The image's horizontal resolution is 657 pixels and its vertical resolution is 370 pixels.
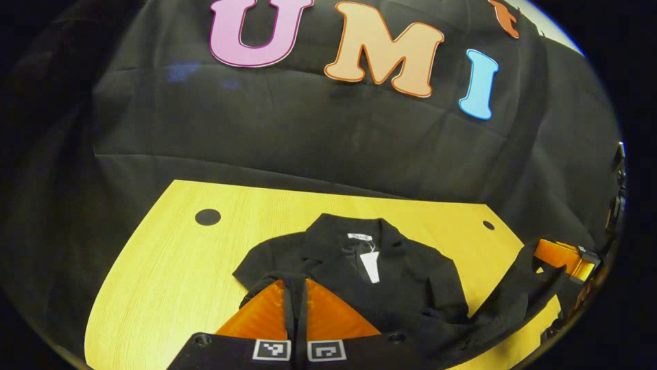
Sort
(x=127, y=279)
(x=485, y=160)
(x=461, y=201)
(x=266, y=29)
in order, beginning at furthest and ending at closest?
(x=461, y=201)
(x=485, y=160)
(x=266, y=29)
(x=127, y=279)

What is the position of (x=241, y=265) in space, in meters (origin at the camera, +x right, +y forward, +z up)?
(-0.120, 0.272, -0.131)

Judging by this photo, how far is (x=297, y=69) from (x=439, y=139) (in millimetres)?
504

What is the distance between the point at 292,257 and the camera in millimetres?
321

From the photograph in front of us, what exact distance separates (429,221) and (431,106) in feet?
1.27

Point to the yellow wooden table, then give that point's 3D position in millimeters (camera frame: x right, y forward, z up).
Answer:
(169, 267), at (-238, 245, -145)

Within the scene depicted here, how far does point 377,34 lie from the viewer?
17.55 inches

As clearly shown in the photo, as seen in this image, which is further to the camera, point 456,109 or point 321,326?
point 456,109

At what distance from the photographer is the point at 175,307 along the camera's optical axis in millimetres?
192

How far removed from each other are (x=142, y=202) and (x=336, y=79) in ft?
2.69

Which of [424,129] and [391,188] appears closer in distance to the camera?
[424,129]

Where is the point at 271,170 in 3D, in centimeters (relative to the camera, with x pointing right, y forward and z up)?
(-17.5, 65.0, 5.1)

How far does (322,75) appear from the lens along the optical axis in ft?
1.70

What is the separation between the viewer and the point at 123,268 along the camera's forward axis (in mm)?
200

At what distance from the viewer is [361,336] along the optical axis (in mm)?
76

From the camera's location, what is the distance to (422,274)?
12.48 inches

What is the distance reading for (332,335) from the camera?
7.7 cm

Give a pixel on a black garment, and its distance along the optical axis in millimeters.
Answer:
(396, 267), 335 millimeters

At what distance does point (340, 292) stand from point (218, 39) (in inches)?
28.38
